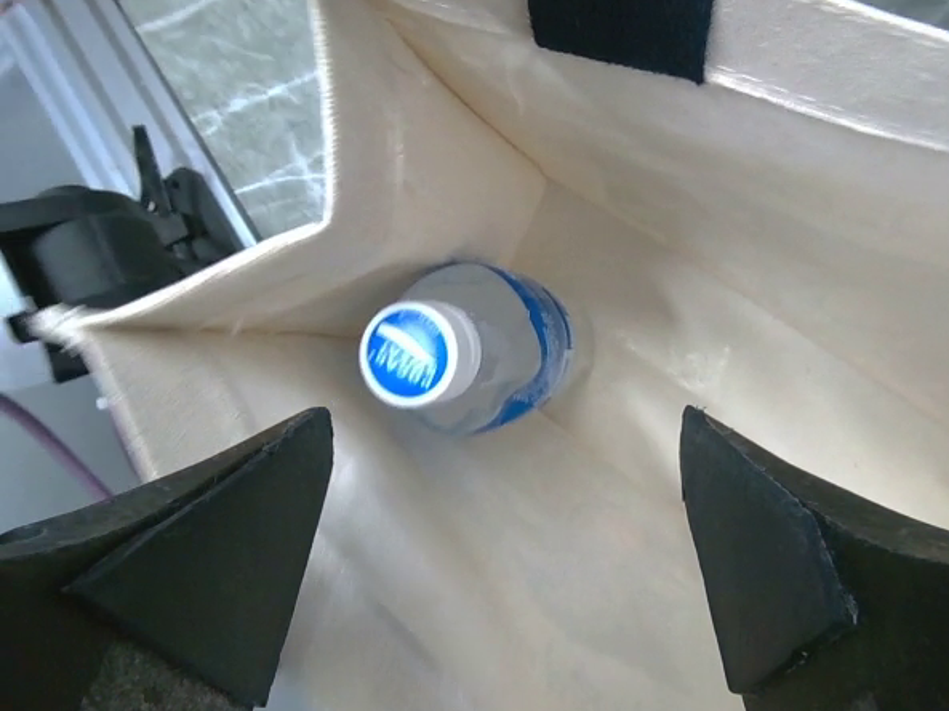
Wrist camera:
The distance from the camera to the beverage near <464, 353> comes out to 18.0 centimetres.
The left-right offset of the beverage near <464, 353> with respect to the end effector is 1.2 centimetres to the left.
